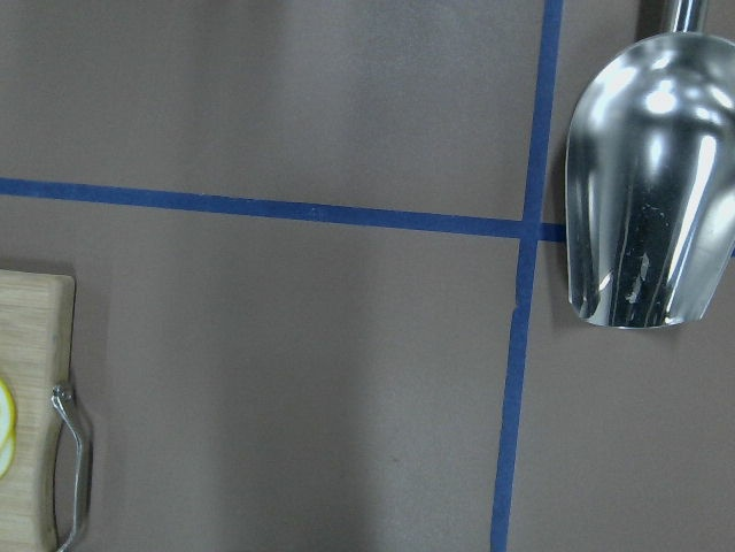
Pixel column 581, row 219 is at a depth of 283 mm.
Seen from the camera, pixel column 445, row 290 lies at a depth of 303 mm.
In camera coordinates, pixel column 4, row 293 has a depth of 299 mm.
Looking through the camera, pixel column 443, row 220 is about 302 mm away.
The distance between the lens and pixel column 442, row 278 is 303 mm.
